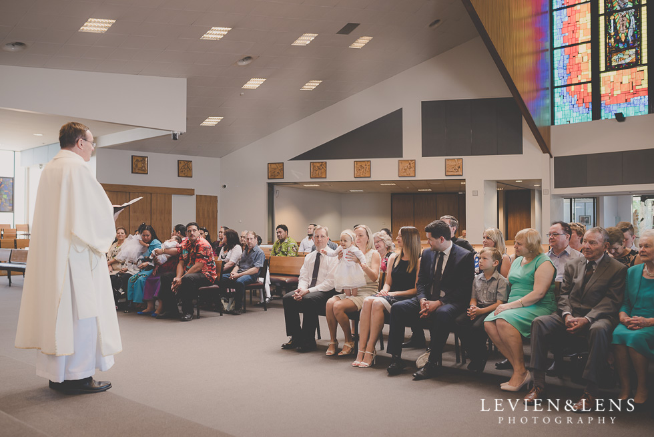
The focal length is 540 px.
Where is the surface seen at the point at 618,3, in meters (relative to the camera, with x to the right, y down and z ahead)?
(7.14, -5.24, 13.15)

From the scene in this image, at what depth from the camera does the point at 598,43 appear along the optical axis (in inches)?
527

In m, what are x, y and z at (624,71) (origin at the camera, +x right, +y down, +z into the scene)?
(7.20, -3.56, 13.00)

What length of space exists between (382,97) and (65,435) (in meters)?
13.1

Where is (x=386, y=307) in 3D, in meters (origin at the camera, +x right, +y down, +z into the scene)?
(0.52, 0.77, 4.67)

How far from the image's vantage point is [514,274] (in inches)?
168

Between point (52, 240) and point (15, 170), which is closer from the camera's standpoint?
point (52, 240)

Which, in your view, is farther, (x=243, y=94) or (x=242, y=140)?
(x=242, y=140)

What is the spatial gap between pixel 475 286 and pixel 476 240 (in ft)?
33.3

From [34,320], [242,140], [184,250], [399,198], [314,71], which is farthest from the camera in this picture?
[399,198]

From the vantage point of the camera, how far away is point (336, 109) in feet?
49.9

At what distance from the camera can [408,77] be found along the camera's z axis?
14.6 metres

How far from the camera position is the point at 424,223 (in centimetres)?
1880

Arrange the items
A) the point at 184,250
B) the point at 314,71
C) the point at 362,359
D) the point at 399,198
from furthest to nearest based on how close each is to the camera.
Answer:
1. the point at 399,198
2. the point at 314,71
3. the point at 184,250
4. the point at 362,359

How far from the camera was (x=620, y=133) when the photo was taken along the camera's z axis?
1273cm

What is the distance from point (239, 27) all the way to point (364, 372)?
24.6 feet

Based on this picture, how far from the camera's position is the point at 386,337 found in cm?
575

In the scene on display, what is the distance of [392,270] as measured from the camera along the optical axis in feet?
16.8

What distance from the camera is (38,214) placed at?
3570 millimetres

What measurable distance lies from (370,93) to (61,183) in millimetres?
12252

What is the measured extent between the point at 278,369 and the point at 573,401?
2.25 m

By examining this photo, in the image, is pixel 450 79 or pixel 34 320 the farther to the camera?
pixel 450 79

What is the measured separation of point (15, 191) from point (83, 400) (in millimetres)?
15424
